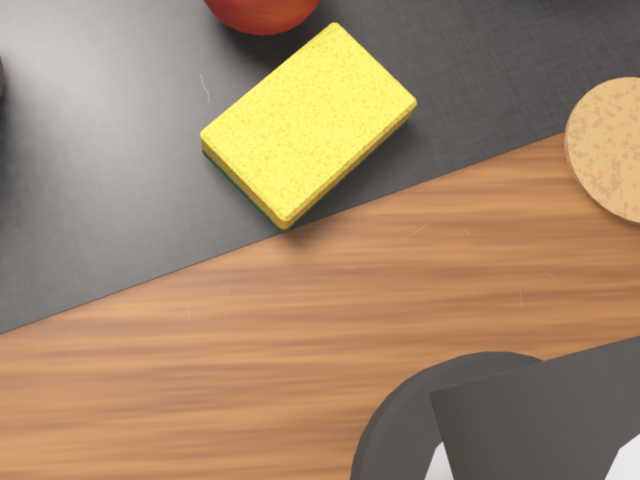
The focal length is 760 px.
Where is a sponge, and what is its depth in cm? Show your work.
Position in the image: (307, 126)
Edges: (237, 187), (375, 61)
Span in the image = sqrt((375 - 237)^2 + (187 - 61)^2) = 187 px
Real span: about 9.5 cm
Distance from the camera = focal length * real span / span in the image = 760 * 9.5 / 187 = 38.6 cm
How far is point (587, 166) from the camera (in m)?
0.409
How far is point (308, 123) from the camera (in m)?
0.374
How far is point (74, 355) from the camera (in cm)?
35.9
